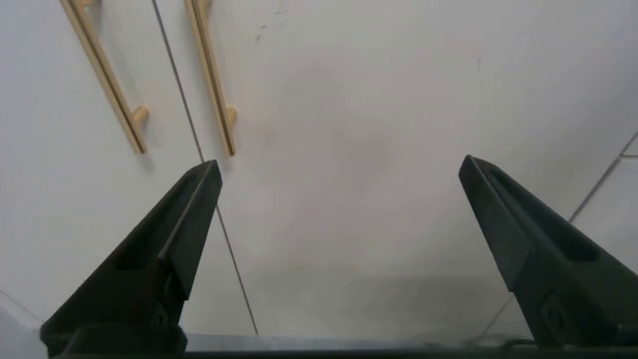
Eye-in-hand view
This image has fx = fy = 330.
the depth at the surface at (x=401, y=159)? I'd estimate 28.5 cm.
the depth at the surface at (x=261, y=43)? I'd estimate 21.8 cm.
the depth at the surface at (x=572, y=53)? I'd estimate 21.9 cm.
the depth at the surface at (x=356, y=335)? I'd estimate 58.7 cm.
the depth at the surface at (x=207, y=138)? I'd estimate 27.2 cm.
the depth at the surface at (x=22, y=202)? I'd estimate 33.8 cm.
